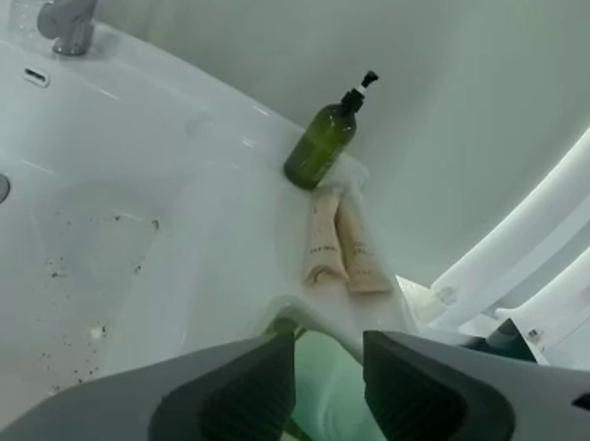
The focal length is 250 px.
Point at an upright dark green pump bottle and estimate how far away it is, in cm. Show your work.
Position in the image: (324, 142)
Endpoints: (294, 181), (374, 72)
Span in pixels = sqrt((374 - 294)^2 + (181 - 72)^2) = 135 px
Physical span ≈ 18.1 cm
Distance = focal length * physical span / span in pixels = 250 * 18.1 / 135 = 33.5 cm
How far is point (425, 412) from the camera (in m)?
0.06
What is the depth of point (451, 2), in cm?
42.6
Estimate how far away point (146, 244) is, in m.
0.21
